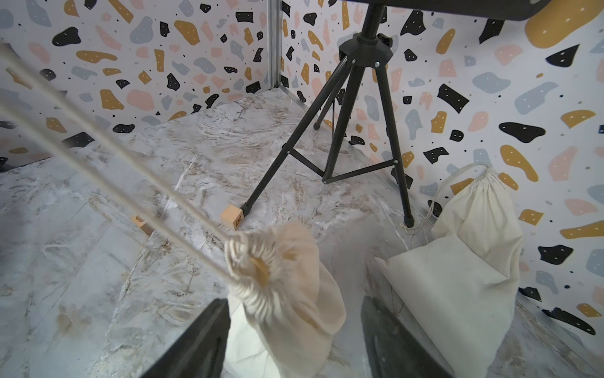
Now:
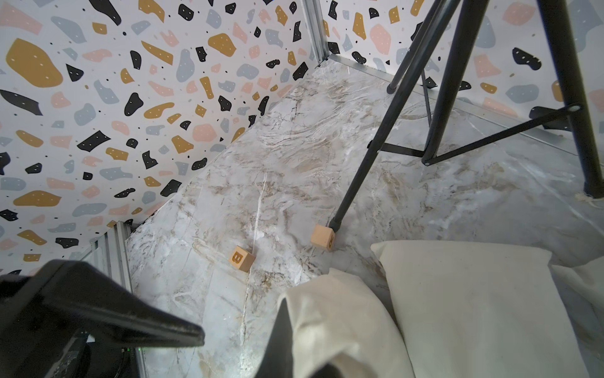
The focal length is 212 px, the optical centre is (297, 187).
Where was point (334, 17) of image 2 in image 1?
[290, 59]
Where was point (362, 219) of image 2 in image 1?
[269, 211]
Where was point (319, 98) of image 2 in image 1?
[262, 113]
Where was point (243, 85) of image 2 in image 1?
[197, 75]
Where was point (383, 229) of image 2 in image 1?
[282, 221]
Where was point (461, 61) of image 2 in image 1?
[347, 115]
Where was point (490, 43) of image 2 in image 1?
[376, 118]
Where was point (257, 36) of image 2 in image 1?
[222, 41]
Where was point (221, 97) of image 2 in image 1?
[171, 75]
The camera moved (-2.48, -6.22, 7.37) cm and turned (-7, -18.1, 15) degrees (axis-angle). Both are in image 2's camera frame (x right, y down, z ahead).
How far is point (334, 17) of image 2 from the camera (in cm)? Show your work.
In image 1: (290, 59)
Lens distortion: small, but non-square pixels can throw off triangulation
Estimated depth ~ 51.9 cm
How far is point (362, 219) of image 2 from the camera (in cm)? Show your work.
In image 1: (269, 211)
Lens distortion: small
Without the rotation = (269, 211) rotated by (7, 18.1, -15) degrees = (340, 183)
Shift in y = 183 - 219 = -36 px
Pixels from centre = 183 - 187 = -4 px
Depth = (focal length * move down - pixels from centre * move ahead) / shift = (212 * (-6.22) - (-4) * 7.37) / (-36) = (-1318.64 - (-29.48)) / (-36) = -1289.16 / (-36) = 35.8 cm
